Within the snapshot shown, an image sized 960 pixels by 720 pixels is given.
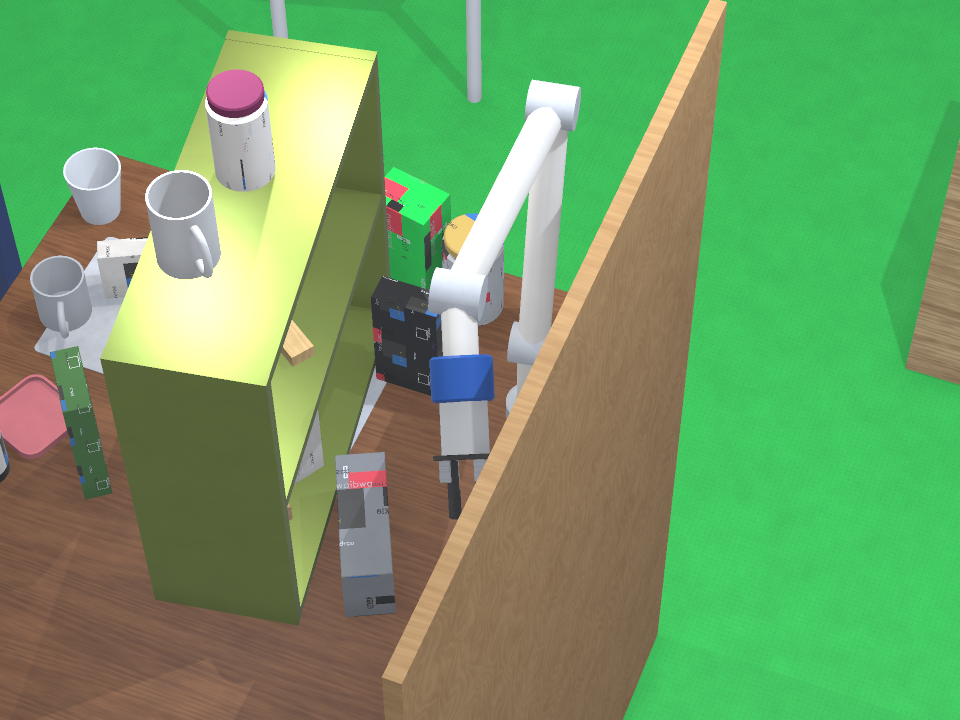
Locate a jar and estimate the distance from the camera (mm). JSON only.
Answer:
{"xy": [240, 130], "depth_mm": 2500}

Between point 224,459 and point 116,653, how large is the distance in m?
0.383

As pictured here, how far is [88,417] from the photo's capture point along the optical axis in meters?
2.799

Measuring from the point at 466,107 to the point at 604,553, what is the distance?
5.574 feet

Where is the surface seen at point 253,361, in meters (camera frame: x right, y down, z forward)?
(-0.243, 0.002, 2.440)

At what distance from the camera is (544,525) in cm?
252.0

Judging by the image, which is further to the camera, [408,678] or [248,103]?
[248,103]

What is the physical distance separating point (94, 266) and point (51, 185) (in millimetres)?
1258

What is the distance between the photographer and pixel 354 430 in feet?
9.781

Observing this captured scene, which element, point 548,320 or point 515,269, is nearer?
point 548,320

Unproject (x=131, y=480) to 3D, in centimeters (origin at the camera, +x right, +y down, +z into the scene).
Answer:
(-40.2, 13.9, 262.6)

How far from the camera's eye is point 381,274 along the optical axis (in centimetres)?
303.3

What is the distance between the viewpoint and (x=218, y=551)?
271.2cm

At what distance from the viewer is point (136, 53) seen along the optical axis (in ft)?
15.051

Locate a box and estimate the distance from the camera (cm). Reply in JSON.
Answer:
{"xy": [118, 264], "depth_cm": 307.5}

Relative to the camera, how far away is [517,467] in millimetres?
2288

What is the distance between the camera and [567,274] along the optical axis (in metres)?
4.231

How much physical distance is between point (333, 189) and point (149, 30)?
2141 mm

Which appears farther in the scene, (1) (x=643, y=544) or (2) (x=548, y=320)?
(1) (x=643, y=544)
